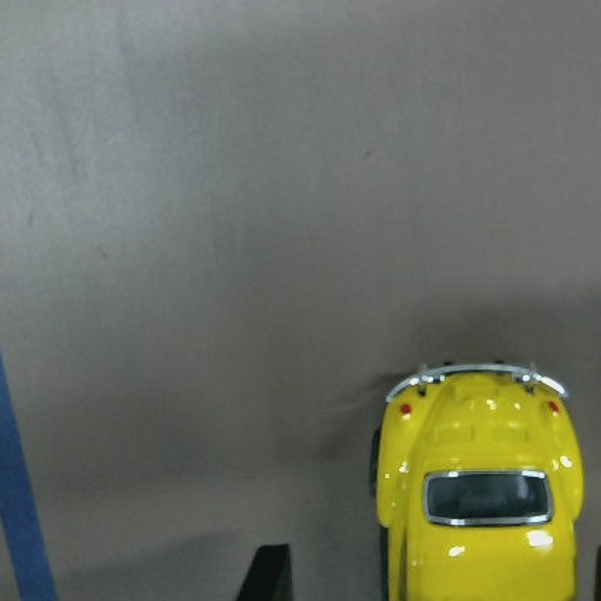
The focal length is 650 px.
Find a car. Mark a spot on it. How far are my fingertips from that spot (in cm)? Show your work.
Where the fingertips would meet: at (439, 575), depth: about 16.0 cm
Car: at (474, 459), depth: about 13.6 cm
Ahead = object depth - fingertip depth = 13.6 - 16.0 = -2.4 cm
Right of the fingertips: about 0.6 cm
Down from the fingertips: about -3.3 cm
Distance = sqrt(ahead^2 + right^2 + down^2) = sqrt((-2.4)^2 + 0.6^2 + (-3.3)^2) = 4.1 cm
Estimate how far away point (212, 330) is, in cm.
16.2
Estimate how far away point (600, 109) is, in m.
0.152
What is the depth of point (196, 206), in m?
0.157
